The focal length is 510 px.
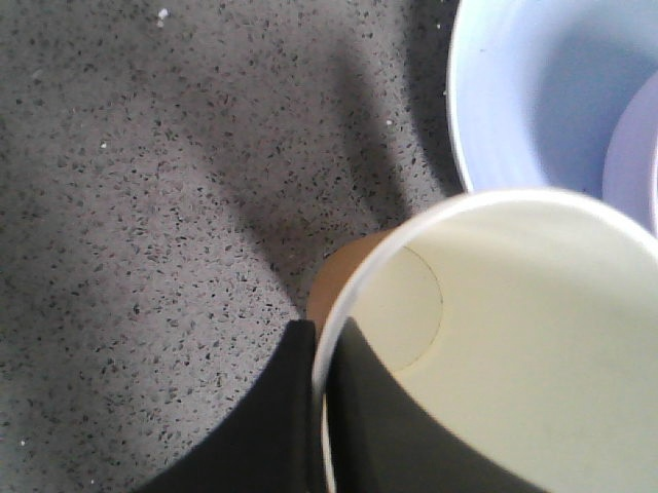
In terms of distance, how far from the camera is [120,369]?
0.673ft

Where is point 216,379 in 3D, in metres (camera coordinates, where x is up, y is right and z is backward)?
(-0.064, -0.044, -0.210)

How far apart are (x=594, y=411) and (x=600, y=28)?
0.553 feet

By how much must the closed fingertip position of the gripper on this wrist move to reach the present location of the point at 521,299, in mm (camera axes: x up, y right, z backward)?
(7, 60, -35)

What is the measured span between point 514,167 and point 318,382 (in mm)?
147

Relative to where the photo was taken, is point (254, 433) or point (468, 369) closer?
point (254, 433)

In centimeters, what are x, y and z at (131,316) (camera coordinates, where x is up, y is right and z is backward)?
(-3.7, -7.7, -20.5)

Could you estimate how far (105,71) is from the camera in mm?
201

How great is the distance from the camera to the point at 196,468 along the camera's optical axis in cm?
6.3

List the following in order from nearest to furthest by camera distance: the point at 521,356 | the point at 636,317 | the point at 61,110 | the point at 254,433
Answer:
the point at 254,433 < the point at 636,317 < the point at 521,356 < the point at 61,110

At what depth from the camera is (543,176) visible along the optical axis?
8.53 inches

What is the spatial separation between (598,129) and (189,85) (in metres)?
0.17

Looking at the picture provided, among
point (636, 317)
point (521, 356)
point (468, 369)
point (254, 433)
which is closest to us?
point (254, 433)

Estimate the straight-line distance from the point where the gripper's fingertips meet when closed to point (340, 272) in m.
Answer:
0.06

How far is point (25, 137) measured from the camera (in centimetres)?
19.8

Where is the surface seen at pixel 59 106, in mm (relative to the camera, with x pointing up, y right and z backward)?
(46, -103, -199)

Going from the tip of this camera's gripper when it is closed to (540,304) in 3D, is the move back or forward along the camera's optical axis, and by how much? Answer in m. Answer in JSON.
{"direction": "forward", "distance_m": 0.028}

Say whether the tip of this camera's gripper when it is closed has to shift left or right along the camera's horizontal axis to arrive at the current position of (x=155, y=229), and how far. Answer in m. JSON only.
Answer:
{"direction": "left", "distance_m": 0.068}

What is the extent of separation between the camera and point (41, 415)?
0.20 m

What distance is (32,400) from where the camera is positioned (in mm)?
201

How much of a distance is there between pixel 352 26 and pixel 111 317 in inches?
6.08

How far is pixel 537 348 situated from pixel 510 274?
2.3 cm

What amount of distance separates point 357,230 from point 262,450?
0.15m

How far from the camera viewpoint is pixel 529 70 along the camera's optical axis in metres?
0.21

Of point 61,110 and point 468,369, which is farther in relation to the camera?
point 61,110

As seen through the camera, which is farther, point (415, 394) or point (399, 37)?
point (399, 37)

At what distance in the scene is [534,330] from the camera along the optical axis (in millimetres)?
152
